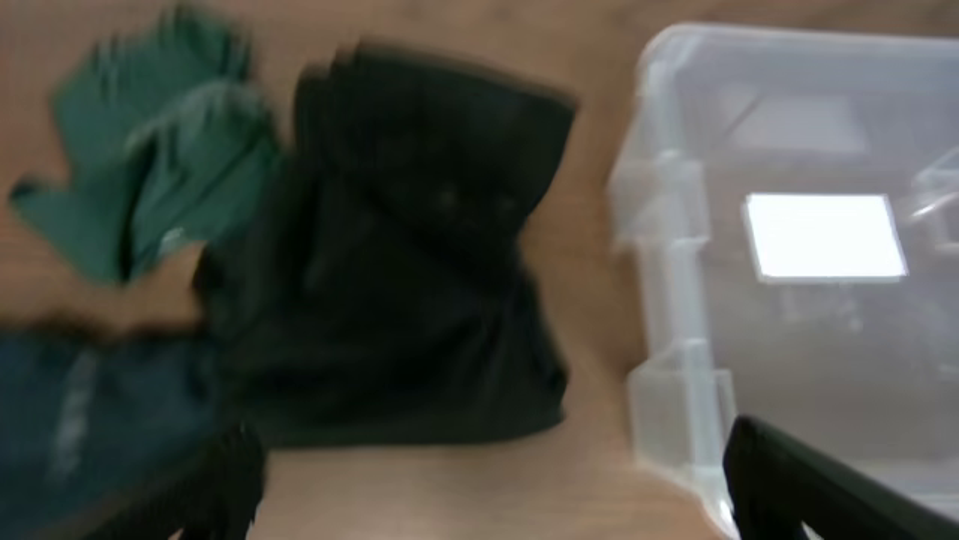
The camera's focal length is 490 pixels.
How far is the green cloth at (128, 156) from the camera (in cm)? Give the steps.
Physical size ≈ 16.5 cm
Edges: (19, 211), (255, 94)
Apparent size = √((255 - 19)² + (211 - 94)²) = 263 px
Distance = focal length · physical size / apparent size = 490 · 16.5 / 263 = 30.7 cm
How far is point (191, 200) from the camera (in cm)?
32.8
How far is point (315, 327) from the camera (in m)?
0.279
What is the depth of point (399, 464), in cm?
32.2
